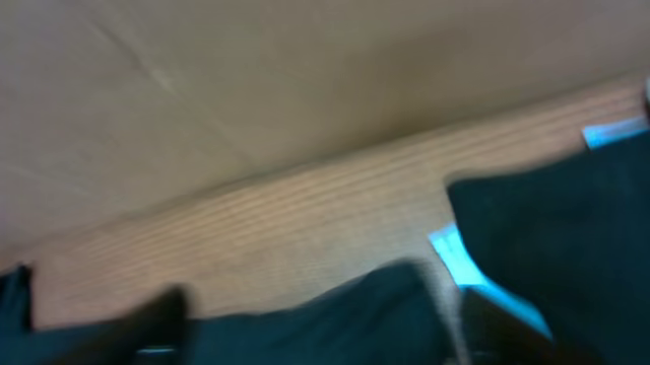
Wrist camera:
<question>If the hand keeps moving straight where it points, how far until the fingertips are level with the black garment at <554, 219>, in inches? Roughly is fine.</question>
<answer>about 4 inches</answer>
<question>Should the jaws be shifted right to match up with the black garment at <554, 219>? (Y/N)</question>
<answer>Y</answer>
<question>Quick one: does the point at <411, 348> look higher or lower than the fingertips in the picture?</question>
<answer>lower</answer>
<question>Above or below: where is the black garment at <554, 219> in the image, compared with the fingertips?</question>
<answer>above</answer>
